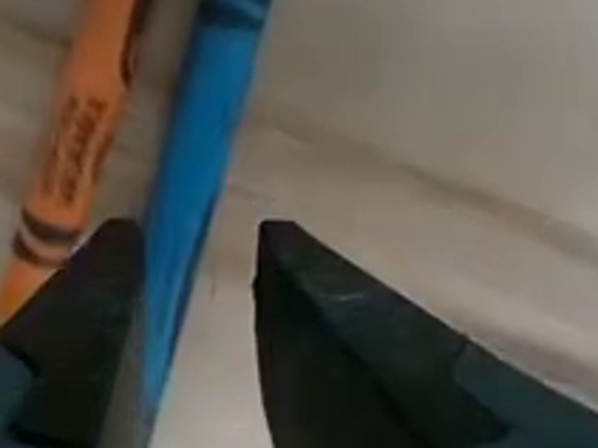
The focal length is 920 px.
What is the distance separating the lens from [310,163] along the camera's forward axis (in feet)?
0.41

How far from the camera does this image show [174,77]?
11.8 cm

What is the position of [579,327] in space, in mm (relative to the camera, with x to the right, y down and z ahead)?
(38, 14, 140)

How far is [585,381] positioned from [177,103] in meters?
0.07

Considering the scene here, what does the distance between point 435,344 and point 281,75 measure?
52mm

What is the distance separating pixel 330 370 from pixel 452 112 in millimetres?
53

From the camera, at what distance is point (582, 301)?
13.9cm

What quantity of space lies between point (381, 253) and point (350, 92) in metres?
0.02

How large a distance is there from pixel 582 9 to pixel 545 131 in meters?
0.02

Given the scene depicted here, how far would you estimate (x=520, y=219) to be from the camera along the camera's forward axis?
5.24 inches

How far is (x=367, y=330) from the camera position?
8.1cm

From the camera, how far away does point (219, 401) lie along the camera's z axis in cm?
13.9

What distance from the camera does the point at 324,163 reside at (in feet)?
0.41

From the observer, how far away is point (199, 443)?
141 mm

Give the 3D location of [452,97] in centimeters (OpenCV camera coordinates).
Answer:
(1.9, -1.7, 12.5)

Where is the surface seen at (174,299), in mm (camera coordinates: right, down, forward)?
(-17, 10, 127)

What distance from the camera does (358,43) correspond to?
0.12m
